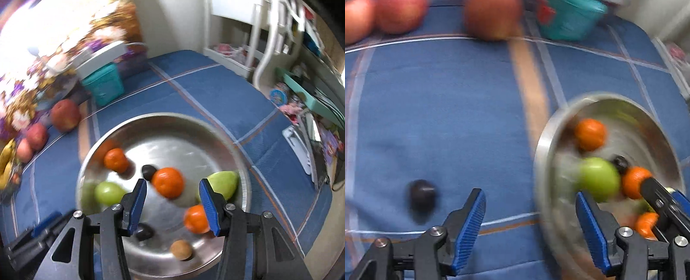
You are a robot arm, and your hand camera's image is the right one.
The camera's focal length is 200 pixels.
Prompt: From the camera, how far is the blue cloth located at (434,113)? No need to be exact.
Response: 18 cm.

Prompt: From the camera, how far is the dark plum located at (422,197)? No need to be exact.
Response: 14 cm.

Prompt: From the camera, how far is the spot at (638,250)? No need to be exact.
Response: 6 cm.

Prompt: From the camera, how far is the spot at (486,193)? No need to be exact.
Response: 17 cm.

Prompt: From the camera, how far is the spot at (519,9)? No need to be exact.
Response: 22 cm.

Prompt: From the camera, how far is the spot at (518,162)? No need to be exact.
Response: 19 cm.

